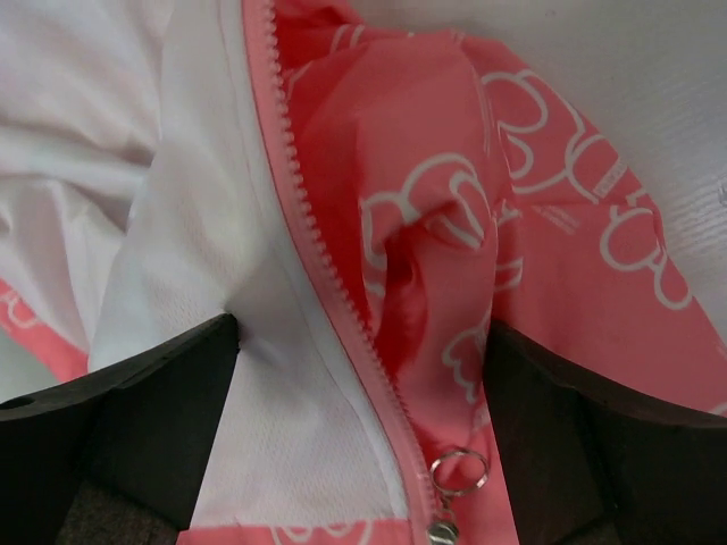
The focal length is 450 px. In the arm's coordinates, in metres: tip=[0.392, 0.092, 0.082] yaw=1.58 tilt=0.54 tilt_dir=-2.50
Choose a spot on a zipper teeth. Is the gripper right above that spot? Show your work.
Zipper teeth: at (384, 377)
Where the gripper would land: (355, 326)
Error right in the image ~ 0.017 m
Error up in the image ~ -0.003 m
Image right, in the arm's axes = (cos(yaw), sin(yaw)) = (cos(1.58), sin(1.58)) = (-0.009, 1.000)
Image up, in the arm's axes = (-sin(yaw), cos(yaw)) = (-1.000, -0.009)
Move = error right * image right + error up * image up = 0.017 * (-0.009, 1.000) + (-0.003) * (-1.000, -0.009) = (0.003, 0.017) m
New position = tip + move = (0.392, 0.092) + (0.003, 0.017) = (0.395, 0.109) m
Length of the move = sqrt(0.003**2 + 0.017**2) = 0.017 m
Lined up (within 0.02 m)? 0.017 < 0.02, so yes
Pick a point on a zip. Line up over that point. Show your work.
Zip: at (417, 493)
Where the gripper would land: (355, 326)
Error right in the image ~ 0.029 m
Error up in the image ~ -0.047 m
Image right, in the arm's axes = (cos(yaw), sin(yaw)) = (cos(1.58), sin(1.58)) = (-0.009, 1.000)
Image up, in the arm's axes = (-sin(yaw), cos(yaw)) = (-1.000, -0.009)
Move = error right * image right + error up * image up = 0.029 * (-0.009, 1.000) + (-0.047) * (-1.000, -0.009) = (0.047, 0.029) m
New position = tip + move = (0.392, 0.092) + (0.047, 0.029) = (0.439, 0.121) m
Length of the move = sqrt(0.047**2 + 0.029**2) = 0.055 m
Lined up before the move (within 0.02 m)? 0.055 >= 0.02, so no
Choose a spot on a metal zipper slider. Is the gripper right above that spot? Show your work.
Metal zipper slider: at (445, 527)
Where the gripper would land: (355, 326)
Error right in the image ~ 0.038 m
Error up in the image ~ -0.061 m
Image right, in the arm's axes = (cos(yaw), sin(yaw)) = (cos(1.58), sin(1.58)) = (-0.009, 1.000)
Image up, in the arm's axes = (-sin(yaw), cos(yaw)) = (-1.000, -0.009)
Move = error right * image right + error up * image up = 0.038 * (-0.009, 1.000) + (-0.061) * (-1.000, -0.009) = (0.061, 0.039) m
New position = tip + move = (0.392, 0.092) + (0.061, 0.039) = (0.453, 0.131) m
Length of the move = sqrt(0.061**2 + 0.039**2) = 0.072 m
Lined up (within 0.02 m)? 0.072 >= 0.02, so no
